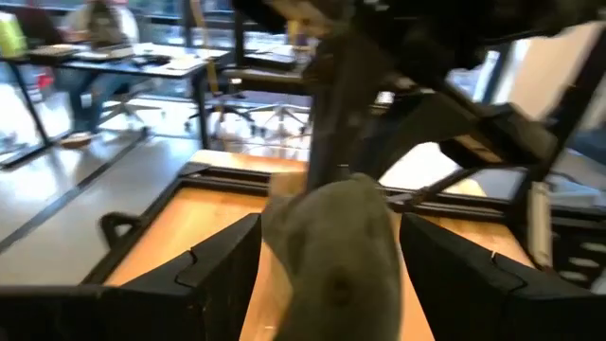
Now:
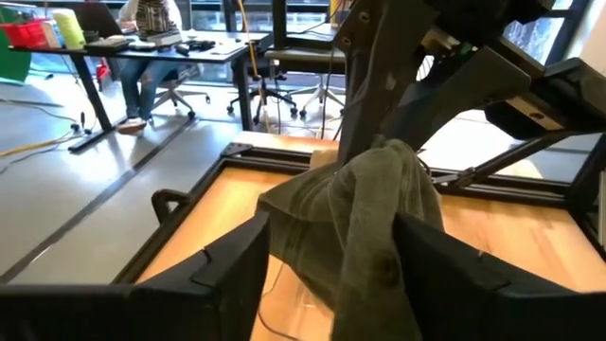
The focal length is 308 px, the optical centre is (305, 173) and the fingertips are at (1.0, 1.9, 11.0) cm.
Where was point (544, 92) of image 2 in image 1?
[488, 130]
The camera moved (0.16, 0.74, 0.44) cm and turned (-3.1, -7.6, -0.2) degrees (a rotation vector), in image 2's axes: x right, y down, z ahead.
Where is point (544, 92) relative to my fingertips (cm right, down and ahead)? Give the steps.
In image 1: (488, 130)
Lens distortion: small, but the parallax is too slight for a reliable depth
Depth by eye ≈ 14.9 cm
Right of the camera ≈ 11.8 cm
Down from the camera ≈ -4.0 cm
From the fingertips = (right, down, depth) - fingertips = (11.8, -4.0, 14.9) - (1.0, 1.9, 11.0) = (10.8, -5.9, 3.9) cm
Between the fingers? no
